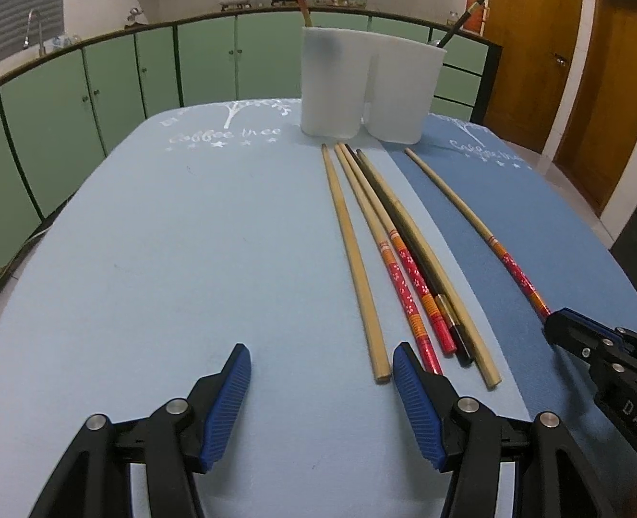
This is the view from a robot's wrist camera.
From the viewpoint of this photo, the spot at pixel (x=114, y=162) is 25.9 cm away.
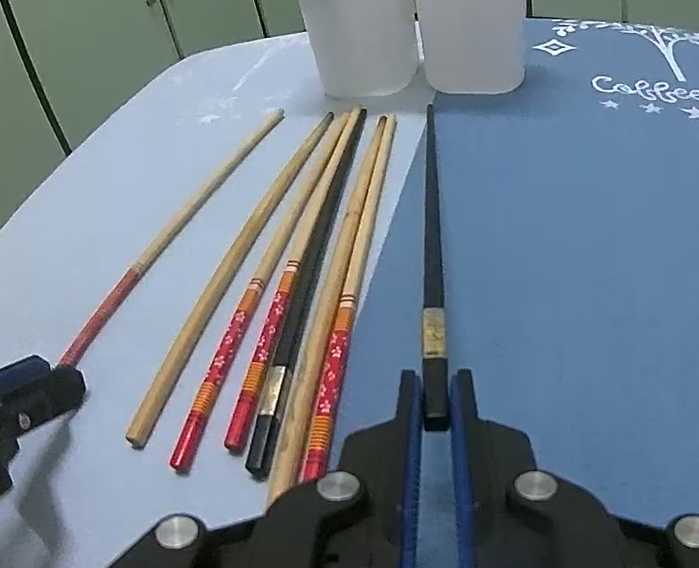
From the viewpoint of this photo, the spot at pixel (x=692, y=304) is 16.0 cm away.
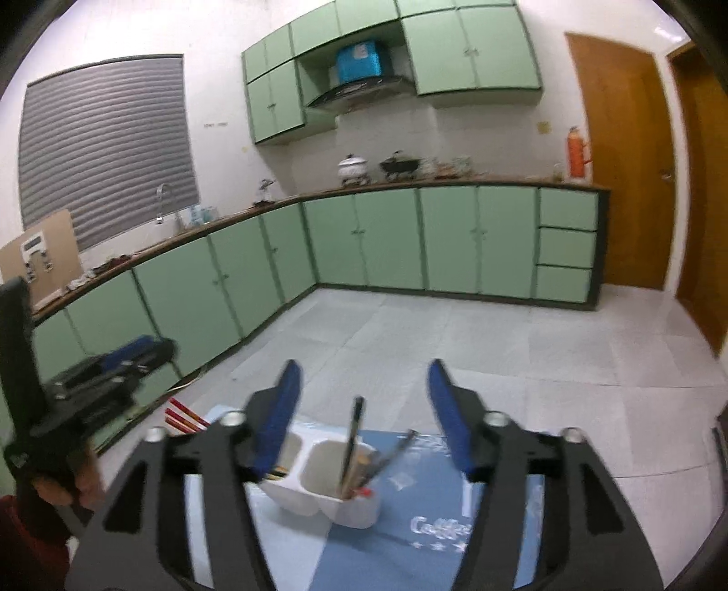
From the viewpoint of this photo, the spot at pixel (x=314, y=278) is 228.8 cm away.
